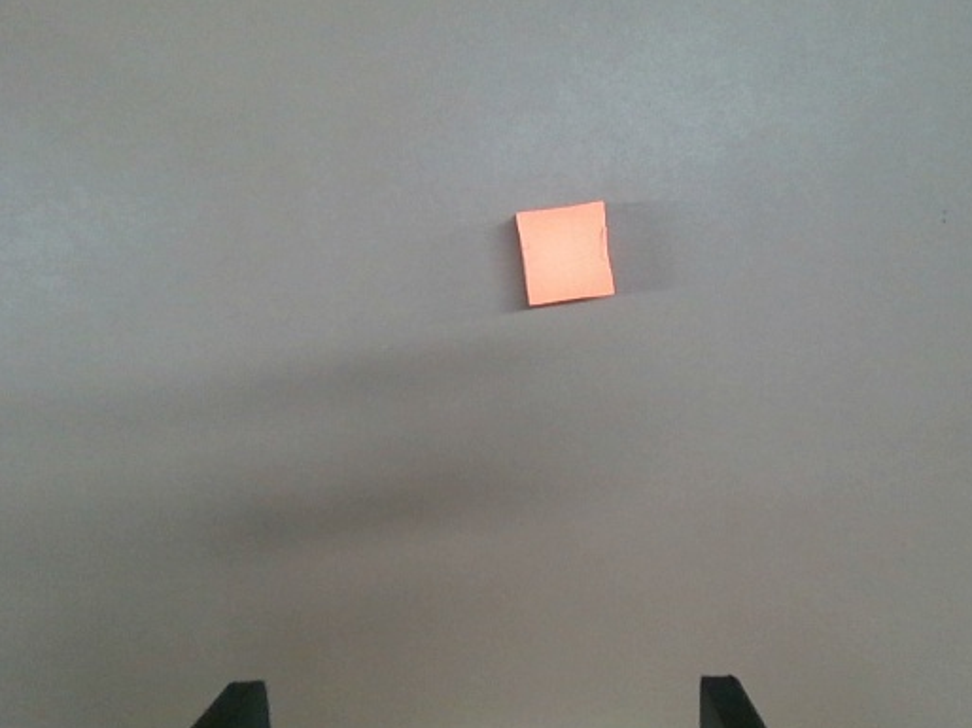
Check the distance from my fingertips to the orange block seen at x=564, y=252.
The distance from the fingertips to the orange block seen at x=564, y=252 is 0.395 m.
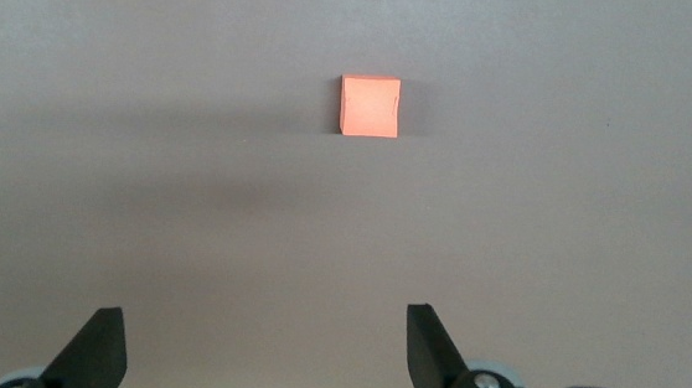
Check the distance from my fingertips to the orange block.
The distance from the fingertips to the orange block is 0.387 m.
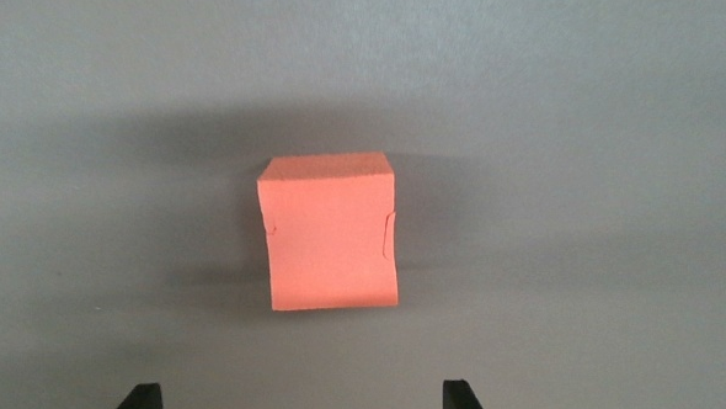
Check the distance from my fingertips to the orange block.
The distance from the fingertips to the orange block is 0.076 m.
